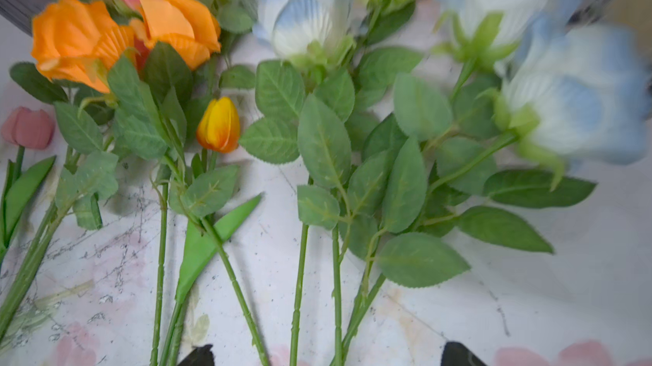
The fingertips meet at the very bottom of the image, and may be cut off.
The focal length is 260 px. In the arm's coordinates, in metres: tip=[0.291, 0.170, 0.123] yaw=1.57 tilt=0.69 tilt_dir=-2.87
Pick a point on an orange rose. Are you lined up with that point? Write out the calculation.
Orange rose: at (79, 39)
Spot straight below the gripper: (355, 314)
Error right in the image ≈ -0.196 m
Error up in the image ≈ 0.187 m
Image right, in the arm's axes = (cos(yaw), sin(yaw)) = (cos(1.57), sin(1.57)) = (0.001, 1.000)
Image up, in the arm's axes = (-sin(yaw), cos(yaw)) = (-1.000, 0.001)
Move = error right * image right + error up * image up = -0.196 * (0.001, 1.000) + 0.187 * (-1.000, 0.001) = (-0.187, -0.196) m
Goal = tip + move = (0.291, 0.170) + (-0.187, -0.196) = (0.104, -0.026) m
Length of the move = sqrt((-0.187)^2 + (-0.196)^2) = 0.271 m
Lined up (within 0.02 m)? 0.271 >= 0.02, so no
